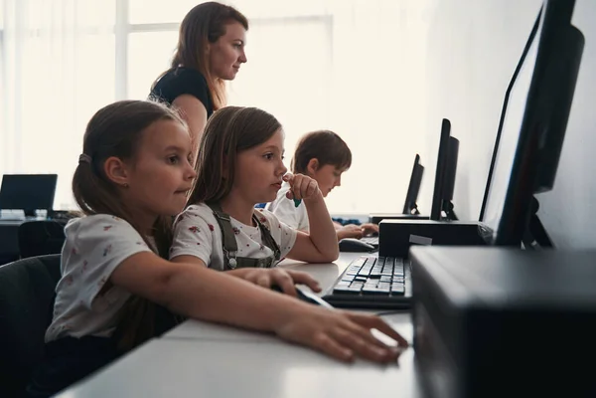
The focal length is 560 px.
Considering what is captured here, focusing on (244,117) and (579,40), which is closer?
(579,40)

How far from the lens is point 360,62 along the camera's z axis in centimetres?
393

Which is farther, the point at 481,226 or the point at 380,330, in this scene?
the point at 481,226

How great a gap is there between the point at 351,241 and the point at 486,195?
571mm

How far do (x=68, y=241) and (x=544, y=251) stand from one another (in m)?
0.69

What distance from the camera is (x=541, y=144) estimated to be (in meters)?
0.68

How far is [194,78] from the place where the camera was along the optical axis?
1.68m

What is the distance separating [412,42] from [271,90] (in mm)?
1034

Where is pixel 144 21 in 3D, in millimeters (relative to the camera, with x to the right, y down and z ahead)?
(-1178, -1361, 4309)

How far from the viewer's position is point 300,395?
43 cm

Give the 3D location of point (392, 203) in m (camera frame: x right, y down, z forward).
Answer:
(0.66, 0.03, 3.89)

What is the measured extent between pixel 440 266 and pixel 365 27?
3735 millimetres

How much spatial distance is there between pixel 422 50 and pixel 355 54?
1.52 ft

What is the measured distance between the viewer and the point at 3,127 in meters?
4.37

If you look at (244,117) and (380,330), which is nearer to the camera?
(380,330)

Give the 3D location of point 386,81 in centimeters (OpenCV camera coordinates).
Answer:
(62, -82, 391)

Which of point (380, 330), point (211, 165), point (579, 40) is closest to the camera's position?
point (380, 330)

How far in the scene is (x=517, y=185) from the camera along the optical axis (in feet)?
2.16

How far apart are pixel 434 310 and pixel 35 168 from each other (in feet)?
14.7

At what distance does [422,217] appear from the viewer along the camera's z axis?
2256mm

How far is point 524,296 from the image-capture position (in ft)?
1.05

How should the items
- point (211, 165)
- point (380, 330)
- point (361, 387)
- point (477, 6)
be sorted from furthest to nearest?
point (477, 6) > point (211, 165) > point (380, 330) > point (361, 387)

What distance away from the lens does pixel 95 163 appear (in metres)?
1.00
